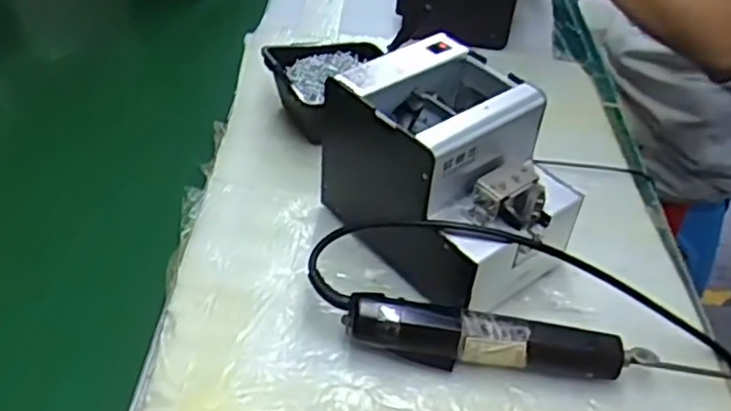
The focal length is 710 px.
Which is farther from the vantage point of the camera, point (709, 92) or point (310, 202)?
point (709, 92)

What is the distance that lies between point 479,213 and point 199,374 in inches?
9.43

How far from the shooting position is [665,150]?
104.1cm

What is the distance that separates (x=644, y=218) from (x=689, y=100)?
0.39 meters

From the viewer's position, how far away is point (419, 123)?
0.58 meters

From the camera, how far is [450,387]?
0.52m

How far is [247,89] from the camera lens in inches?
30.94

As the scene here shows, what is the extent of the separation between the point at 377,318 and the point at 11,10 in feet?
4.02

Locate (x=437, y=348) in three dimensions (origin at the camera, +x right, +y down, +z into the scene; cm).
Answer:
(5.2, 10.4, 52.0)

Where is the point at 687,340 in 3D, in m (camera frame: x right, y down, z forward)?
(0.250, 0.104, 0.563)

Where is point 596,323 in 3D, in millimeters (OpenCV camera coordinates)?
(185, 95, 577)

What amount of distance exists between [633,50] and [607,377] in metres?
0.65

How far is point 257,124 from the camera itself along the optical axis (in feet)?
2.48

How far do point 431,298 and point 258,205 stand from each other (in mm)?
186

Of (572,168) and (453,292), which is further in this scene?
(572,168)

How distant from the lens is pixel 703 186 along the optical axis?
107.6cm

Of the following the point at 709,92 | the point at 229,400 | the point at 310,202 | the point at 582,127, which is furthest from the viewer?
the point at 709,92

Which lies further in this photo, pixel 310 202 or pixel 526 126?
pixel 310 202

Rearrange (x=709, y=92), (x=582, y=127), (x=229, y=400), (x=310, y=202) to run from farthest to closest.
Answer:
(x=709, y=92) → (x=582, y=127) → (x=310, y=202) → (x=229, y=400)

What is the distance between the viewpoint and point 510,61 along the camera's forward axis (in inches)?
33.92

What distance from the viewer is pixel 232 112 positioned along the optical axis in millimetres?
783

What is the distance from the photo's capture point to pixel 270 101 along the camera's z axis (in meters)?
0.77

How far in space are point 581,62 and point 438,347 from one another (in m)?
0.52
